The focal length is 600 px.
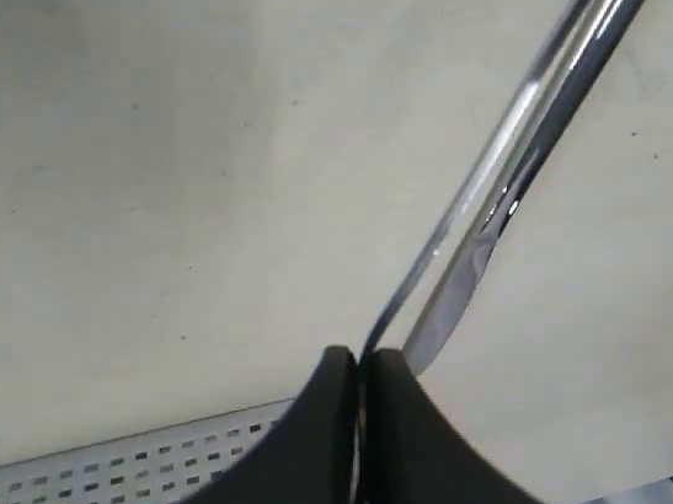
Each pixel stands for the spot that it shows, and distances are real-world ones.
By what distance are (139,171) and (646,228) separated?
0.716 ft

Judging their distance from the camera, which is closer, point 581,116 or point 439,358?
point 581,116

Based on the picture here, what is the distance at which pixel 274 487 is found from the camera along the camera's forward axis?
69mm

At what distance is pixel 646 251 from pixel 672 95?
4.11 inches

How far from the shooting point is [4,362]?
21.0 centimetres

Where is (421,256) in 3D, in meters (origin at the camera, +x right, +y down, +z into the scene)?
(0.033, 0.002, 0.232)

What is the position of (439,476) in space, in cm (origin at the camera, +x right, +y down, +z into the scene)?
(1.2, 2.7, 7.3)

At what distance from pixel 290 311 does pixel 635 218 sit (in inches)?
6.00

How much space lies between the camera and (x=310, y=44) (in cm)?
14.8

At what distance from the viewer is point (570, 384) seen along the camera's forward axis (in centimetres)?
40.6

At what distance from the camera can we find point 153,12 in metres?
0.131

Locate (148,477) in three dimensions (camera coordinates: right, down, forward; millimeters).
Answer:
(-79, 95, 262)

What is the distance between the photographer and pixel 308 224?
7.84 inches

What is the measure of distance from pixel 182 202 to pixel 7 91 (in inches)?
2.09

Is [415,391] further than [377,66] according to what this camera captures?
No

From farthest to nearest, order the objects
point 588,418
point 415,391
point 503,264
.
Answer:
point 588,418
point 503,264
point 415,391

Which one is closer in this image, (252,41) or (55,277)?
(252,41)

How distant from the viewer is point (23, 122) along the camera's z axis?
0.141m

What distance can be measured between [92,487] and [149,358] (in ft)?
0.237

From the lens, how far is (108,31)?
13.1 cm

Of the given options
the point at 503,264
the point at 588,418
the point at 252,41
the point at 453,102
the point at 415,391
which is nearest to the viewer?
the point at 415,391

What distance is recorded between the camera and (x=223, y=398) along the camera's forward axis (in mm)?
274

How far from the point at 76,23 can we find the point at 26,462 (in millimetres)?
210
